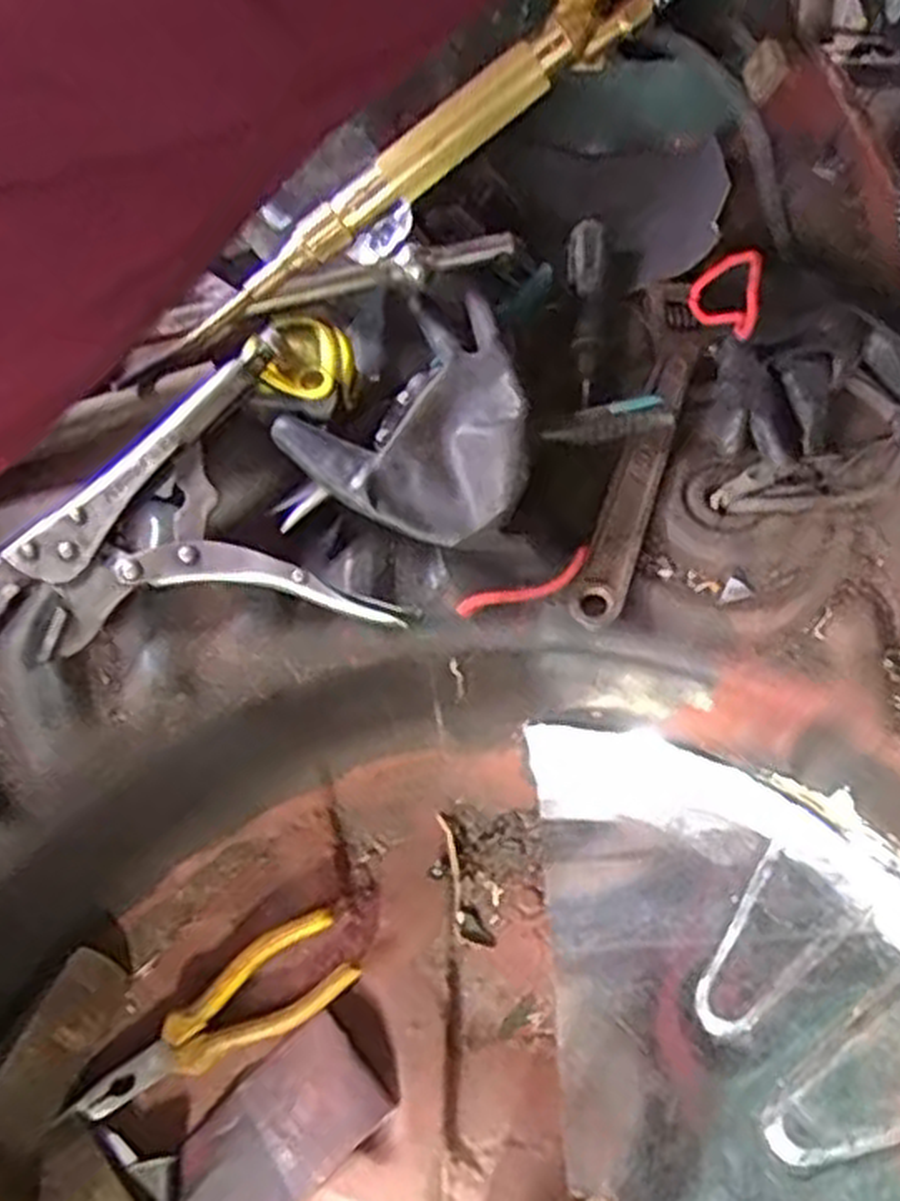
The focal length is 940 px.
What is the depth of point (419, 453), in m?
0.501
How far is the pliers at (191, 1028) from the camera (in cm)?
52.5
